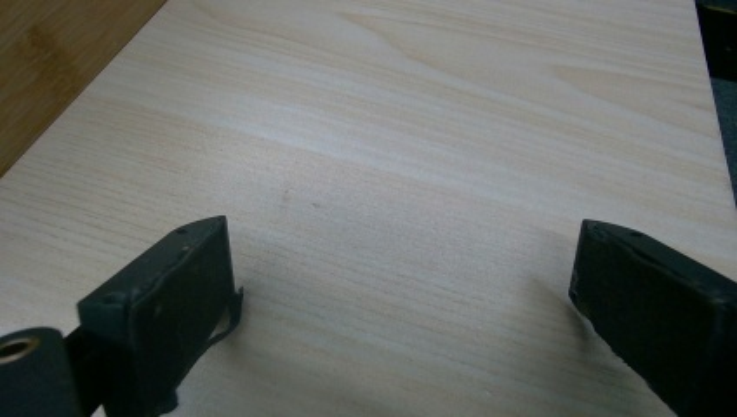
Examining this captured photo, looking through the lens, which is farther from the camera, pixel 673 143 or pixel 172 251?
pixel 673 143

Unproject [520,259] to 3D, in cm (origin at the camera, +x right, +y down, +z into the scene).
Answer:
(4.4, 1.5, 10.9)

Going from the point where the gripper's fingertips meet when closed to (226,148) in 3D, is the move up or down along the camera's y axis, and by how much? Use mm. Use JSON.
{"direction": "up", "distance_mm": 26}

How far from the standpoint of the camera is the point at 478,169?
0.405ft

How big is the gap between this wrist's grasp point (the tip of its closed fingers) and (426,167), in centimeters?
2.5

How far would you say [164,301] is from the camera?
0.200ft

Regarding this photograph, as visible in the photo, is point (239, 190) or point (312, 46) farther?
point (312, 46)

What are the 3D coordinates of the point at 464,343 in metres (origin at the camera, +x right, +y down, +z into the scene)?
(0.025, 0.035, 0.098)

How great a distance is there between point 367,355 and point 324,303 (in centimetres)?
1.8

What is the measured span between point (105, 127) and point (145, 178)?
2.8 cm

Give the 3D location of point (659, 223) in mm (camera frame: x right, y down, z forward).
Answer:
(90, 5, 116)

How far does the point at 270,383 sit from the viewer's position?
9.2cm

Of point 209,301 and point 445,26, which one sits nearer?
point 209,301

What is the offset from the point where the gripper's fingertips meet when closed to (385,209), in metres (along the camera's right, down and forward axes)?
(-0.004, -0.006, 0.003)

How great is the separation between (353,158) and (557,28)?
109 mm

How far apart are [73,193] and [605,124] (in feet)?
0.58

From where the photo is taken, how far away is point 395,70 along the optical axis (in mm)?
144

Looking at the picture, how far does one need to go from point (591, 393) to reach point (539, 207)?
52mm

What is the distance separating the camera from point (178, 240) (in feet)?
0.23

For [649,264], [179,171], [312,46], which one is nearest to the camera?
[649,264]

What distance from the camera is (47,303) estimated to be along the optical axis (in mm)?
99

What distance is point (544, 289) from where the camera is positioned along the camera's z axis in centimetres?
10.5

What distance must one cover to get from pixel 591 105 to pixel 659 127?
0.079ft

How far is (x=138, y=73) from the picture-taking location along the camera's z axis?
0.14 metres

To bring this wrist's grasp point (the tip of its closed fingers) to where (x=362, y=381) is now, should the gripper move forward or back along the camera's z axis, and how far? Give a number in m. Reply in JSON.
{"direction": "back", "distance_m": 0.020}

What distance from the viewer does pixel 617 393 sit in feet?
0.30

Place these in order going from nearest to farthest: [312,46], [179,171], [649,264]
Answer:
[649,264] → [179,171] → [312,46]
